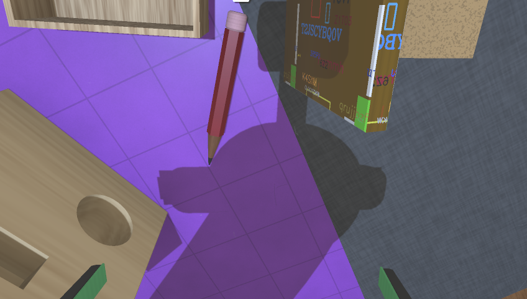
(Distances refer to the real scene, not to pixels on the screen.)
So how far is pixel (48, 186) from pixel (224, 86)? approx. 10.2 cm
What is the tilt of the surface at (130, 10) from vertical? approx. 90°
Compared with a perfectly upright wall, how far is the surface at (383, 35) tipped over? approx. 76°
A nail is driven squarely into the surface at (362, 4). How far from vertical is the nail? approx. 75°
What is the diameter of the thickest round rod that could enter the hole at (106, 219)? approx. 3.3 cm
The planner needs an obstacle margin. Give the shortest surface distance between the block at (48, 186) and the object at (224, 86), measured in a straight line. approx. 4.9 cm
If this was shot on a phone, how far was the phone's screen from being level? approx. 24°
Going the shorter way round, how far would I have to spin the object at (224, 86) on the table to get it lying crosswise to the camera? approx. 77°
